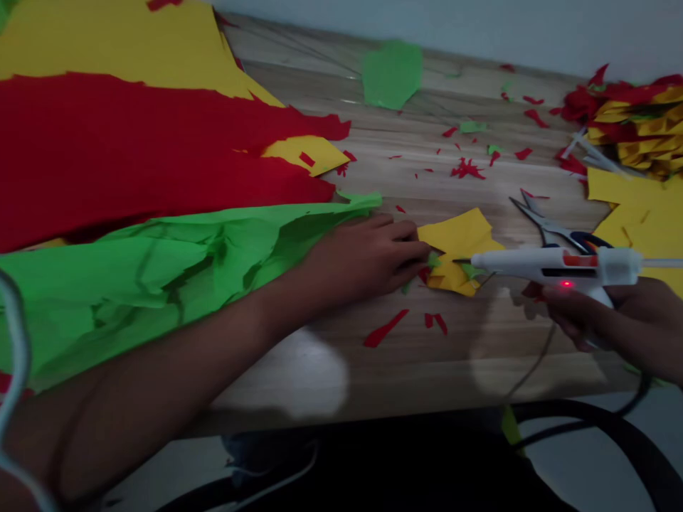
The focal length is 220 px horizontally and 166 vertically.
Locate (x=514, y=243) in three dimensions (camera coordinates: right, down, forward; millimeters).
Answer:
(206, -19, 232)

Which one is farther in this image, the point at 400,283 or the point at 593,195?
the point at 593,195

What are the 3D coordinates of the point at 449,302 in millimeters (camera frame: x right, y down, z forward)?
(113, 64, 217)

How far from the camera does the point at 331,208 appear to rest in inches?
7.85

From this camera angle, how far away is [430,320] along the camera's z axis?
21.2 centimetres

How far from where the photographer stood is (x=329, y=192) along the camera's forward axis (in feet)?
0.792

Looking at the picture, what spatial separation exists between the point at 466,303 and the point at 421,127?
0.289m

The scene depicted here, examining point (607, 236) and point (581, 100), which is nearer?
point (607, 236)

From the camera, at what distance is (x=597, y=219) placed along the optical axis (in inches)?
9.21

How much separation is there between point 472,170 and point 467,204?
61 millimetres

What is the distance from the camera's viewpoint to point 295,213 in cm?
19.2

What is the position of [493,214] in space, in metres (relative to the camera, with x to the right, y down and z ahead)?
(0.185, -0.068, 0.240)

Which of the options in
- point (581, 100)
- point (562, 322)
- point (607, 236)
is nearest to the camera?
point (562, 322)

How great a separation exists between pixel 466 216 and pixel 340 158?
0.545 feet

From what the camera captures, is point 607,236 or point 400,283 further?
point 607,236

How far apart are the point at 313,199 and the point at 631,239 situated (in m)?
0.409

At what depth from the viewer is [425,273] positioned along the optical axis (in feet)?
0.727

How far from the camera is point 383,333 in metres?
0.210

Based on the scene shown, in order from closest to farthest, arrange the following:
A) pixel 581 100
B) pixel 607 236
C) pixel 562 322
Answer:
pixel 562 322, pixel 607 236, pixel 581 100

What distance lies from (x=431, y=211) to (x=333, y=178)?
4.73 inches

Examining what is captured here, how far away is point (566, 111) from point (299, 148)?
401mm

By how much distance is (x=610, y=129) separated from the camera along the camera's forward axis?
0.791ft

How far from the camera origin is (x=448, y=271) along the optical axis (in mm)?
211
